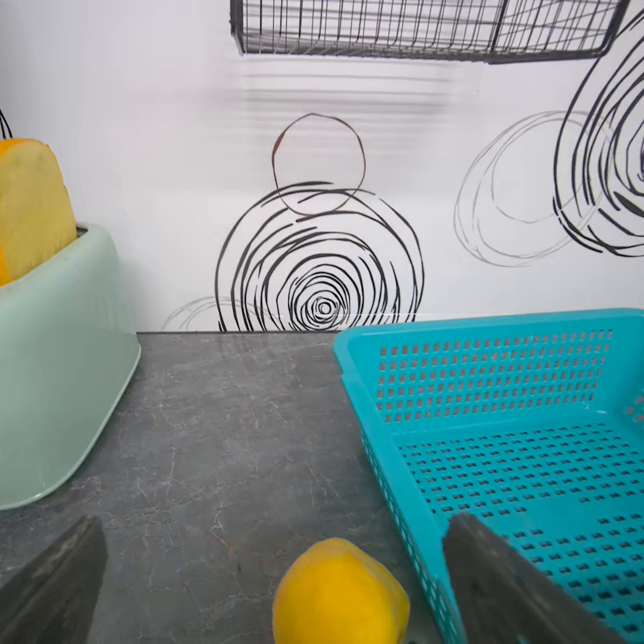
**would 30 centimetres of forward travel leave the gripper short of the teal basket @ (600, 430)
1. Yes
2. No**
2. No

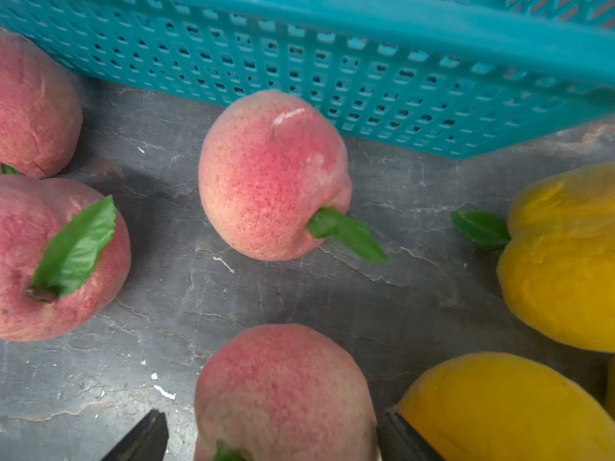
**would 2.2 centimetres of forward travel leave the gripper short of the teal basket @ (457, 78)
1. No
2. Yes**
2. Yes

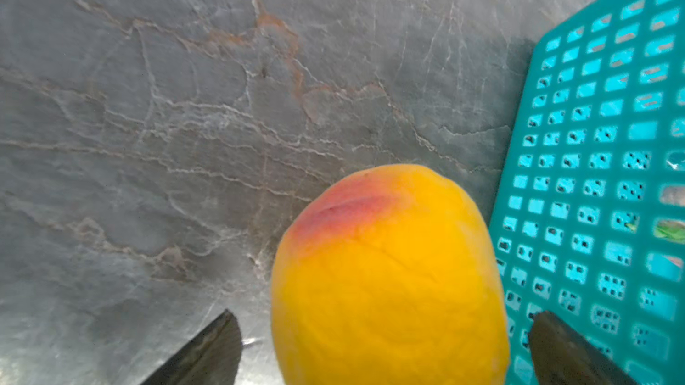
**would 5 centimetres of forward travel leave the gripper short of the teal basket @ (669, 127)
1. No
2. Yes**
1. No

